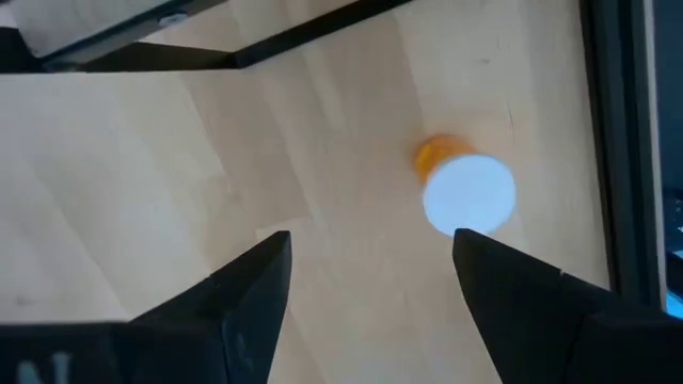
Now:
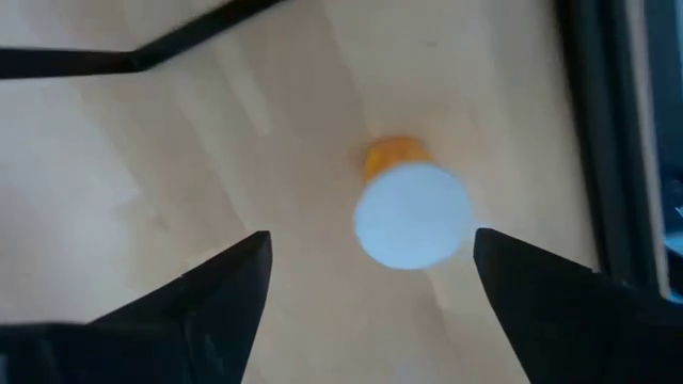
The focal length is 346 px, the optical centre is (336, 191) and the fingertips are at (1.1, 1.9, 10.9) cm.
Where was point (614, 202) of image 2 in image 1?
[624, 211]
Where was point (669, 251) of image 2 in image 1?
[673, 257]
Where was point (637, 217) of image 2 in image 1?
[644, 226]
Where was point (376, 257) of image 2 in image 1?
[439, 230]
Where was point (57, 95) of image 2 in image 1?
[167, 85]
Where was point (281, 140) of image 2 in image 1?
[349, 133]
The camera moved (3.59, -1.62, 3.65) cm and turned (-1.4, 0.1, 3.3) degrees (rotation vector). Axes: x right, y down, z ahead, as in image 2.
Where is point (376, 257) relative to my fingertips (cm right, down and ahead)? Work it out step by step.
Match in image 1: (439, 230)
Lens distortion: small
Without the rotation = (439, 230) rotated by (1.4, -0.1, -3.3) degrees = (440, 215)
Parallax in x = 440 - 376 = 64 px
Pixels from centre = 440 - 336 = 104 px
Depth = (focal length * move right - pixels from centre * move ahead) / parallax = (346 * 3.59 - 104 * 3.65) / 64 = (1242.14 - 379.6) / 64 = 862.54 / 64 = 13.5 cm
Right of the camera = (x - centre x) * depth / focal length = (376 - 336) * 13.5 / 346 = 1.6 cm
Down from the camera = (y - centre y) * depth / focal length = (257 - 191) * 13.5 / 346 = 2.6 cm
Offset = (right, down, depth) - fingertips = (1.6, 2.6, 13.5) - (1.1, 1.9, 10.9) = (0.5, 0.7, 2.6) cm
Would closing now pinch that exact spot? no
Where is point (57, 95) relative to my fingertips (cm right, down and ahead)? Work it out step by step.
Match in image 1: (167, 85)
Lens distortion: small
Without the rotation = (167, 85) rotated by (1.4, -0.1, -3.3) degrees = (159, 86)
Parallax in x = 159 - 57 = 102 px
Pixels from centre = 159 - 336 = -177 px
Depth = (focal length * move right - pixels from centre * move ahead) / parallax = (346 * 3.59 - (-177) * 3.65) / 102 = (1242.14 - (-646.05)) / 102 = 1888.19 / 102 = 18.5 cm
Right of the camera: about -15.2 cm
Down from the camera: about -5.2 cm
Offset = (right, down, depth) - fingertips = (-15.2, -5.2, 18.5) - (1.1, 1.9, 10.9) = (-16.3, -7.1, 7.6) cm
Would closing now pinch that exact spot? no
